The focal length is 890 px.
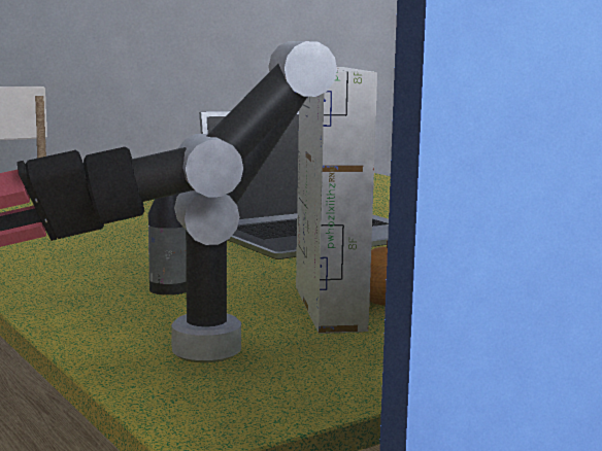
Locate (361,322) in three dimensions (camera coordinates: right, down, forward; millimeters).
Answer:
(69, 112, 1018)

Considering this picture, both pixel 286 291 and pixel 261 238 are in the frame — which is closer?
pixel 286 291

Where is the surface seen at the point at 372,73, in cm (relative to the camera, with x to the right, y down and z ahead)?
(7.8, -16.5, 96.2)

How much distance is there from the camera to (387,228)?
155.1 cm

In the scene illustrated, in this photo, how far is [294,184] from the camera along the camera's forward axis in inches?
63.74

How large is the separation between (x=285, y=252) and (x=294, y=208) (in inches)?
10.52

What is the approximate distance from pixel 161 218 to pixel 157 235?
0.02 meters

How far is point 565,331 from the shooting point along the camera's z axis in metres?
0.48

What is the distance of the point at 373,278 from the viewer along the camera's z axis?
3.595 ft

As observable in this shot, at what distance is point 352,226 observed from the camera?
99.3 cm

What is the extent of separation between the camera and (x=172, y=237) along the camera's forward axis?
3.761ft

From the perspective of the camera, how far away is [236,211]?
0.90 metres

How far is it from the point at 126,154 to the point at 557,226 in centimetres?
48.7

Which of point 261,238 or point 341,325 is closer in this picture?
point 341,325

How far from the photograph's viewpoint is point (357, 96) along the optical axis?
3.166 ft

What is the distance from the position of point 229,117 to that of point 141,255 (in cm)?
54.7
